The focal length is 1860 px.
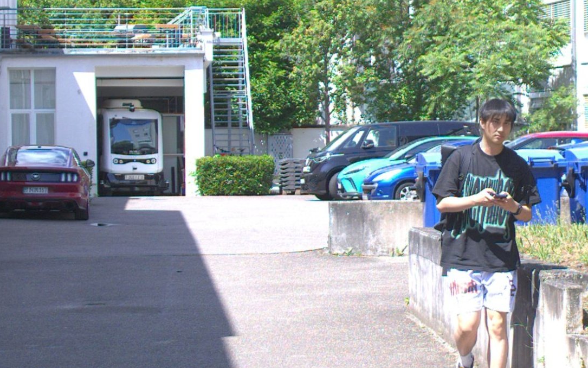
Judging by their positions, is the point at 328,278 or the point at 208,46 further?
the point at 208,46

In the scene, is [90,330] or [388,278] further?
[388,278]

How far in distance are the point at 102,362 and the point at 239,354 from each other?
993mm

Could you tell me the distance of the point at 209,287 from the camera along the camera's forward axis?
19201 millimetres

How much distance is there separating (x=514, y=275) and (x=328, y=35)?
158 ft

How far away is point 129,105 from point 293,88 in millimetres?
9573

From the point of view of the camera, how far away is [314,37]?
57464 mm

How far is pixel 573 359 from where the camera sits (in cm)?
951

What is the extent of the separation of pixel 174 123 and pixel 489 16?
1080cm

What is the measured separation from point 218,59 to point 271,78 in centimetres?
1094

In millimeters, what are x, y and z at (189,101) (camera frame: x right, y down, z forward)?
(-3486, -2751, 62386)

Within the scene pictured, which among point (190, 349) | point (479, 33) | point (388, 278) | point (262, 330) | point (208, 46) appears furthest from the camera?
point (479, 33)

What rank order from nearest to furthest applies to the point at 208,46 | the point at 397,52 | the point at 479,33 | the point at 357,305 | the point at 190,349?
the point at 190,349, the point at 357,305, the point at 208,46, the point at 479,33, the point at 397,52

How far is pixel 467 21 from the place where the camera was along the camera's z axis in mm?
57087

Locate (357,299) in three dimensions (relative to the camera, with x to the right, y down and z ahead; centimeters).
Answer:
(60, 108, 1747)

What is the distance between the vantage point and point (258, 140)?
60070 millimetres

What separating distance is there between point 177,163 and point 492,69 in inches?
396

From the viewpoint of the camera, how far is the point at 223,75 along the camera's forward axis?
57.0 meters

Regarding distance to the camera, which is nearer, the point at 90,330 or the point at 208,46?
the point at 90,330

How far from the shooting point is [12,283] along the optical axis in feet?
66.1

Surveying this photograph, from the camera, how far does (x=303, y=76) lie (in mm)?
62526

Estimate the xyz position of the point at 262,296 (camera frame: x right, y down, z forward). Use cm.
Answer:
(-32, 109, 1832)

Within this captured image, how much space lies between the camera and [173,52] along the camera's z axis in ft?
167
